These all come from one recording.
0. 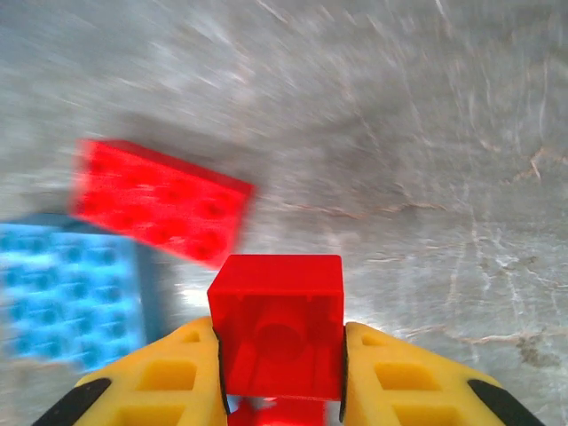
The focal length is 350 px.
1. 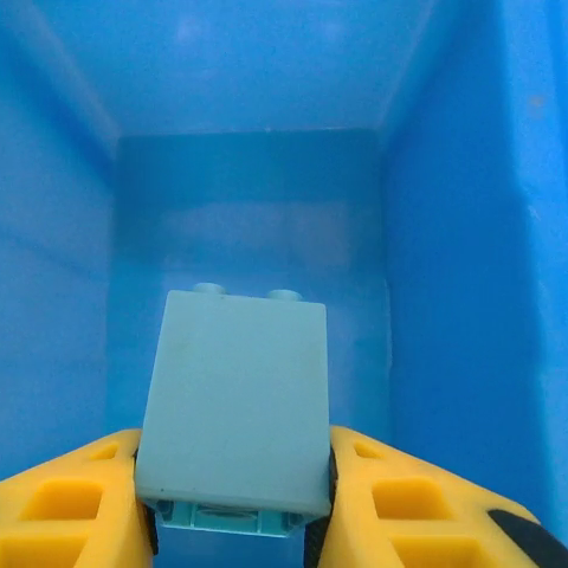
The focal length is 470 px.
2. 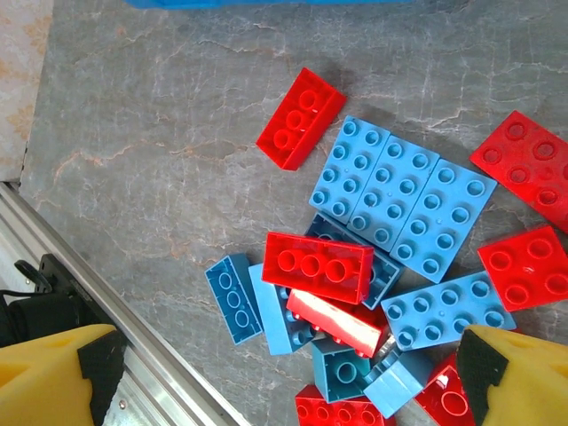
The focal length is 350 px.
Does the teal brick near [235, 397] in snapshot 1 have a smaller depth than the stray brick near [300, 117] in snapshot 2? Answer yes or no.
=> Yes
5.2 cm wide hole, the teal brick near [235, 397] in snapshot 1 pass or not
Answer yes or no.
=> Yes
